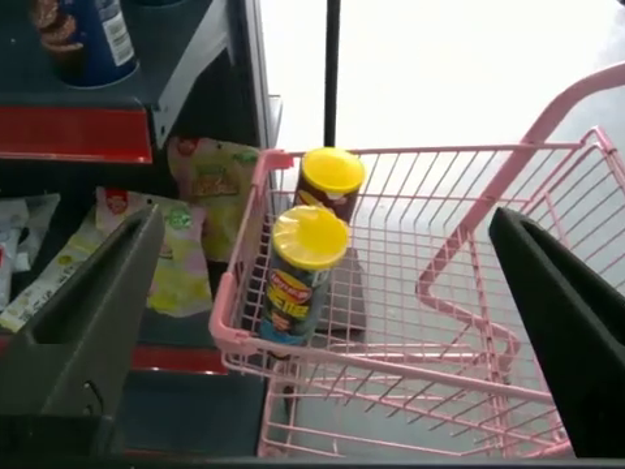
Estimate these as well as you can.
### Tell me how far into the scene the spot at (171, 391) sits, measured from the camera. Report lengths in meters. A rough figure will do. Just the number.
0.99

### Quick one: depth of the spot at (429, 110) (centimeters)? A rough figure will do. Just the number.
206

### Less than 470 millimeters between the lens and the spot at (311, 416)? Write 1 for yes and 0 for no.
0

